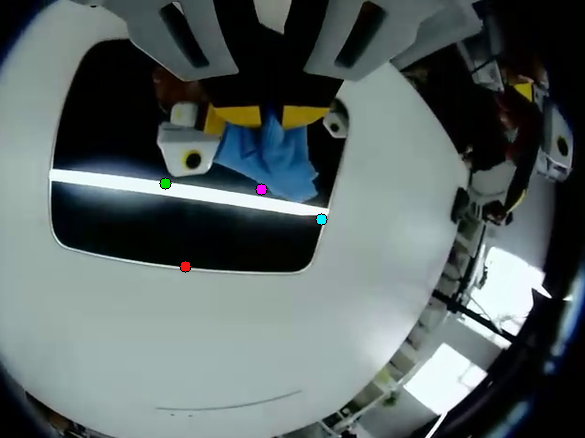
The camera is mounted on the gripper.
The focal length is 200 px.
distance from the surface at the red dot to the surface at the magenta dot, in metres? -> 0.08 m
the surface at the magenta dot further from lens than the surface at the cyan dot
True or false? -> False
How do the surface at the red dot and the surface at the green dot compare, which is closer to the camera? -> The surface at the green dot
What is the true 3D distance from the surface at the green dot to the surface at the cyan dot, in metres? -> 0.13 m
